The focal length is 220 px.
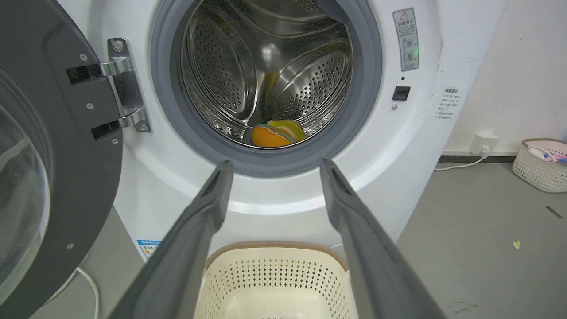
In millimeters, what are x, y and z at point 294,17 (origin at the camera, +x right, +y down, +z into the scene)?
(42, -379, 589)

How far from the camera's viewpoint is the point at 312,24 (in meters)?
0.602

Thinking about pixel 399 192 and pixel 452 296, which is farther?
pixel 452 296

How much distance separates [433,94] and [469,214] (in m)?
0.716

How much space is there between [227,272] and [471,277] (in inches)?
26.12

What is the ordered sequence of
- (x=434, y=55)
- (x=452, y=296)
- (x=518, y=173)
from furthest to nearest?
1. (x=518, y=173)
2. (x=452, y=296)
3. (x=434, y=55)

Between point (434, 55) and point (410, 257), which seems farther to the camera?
point (410, 257)

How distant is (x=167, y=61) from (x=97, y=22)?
0.095 m

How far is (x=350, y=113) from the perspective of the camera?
0.359m

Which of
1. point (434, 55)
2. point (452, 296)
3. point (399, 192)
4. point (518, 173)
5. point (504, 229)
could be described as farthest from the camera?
point (518, 173)

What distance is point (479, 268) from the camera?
0.587 meters

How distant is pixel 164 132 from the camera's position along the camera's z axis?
14.49 inches

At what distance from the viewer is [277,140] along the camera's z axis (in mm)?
572

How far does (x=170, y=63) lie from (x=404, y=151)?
39.7 centimetres

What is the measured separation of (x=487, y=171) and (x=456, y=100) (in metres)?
0.975

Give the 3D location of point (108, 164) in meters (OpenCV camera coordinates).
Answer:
(-0.246, 0.014, 0.307)

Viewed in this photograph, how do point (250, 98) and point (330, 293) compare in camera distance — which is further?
point (250, 98)

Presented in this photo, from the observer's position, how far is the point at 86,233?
0.304 metres

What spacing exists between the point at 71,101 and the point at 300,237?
451mm

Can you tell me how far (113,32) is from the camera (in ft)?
0.942

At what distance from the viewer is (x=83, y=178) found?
0.282m

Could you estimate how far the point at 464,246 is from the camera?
0.649 m

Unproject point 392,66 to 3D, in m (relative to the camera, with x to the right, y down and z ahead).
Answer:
(0.167, -0.130, 0.313)
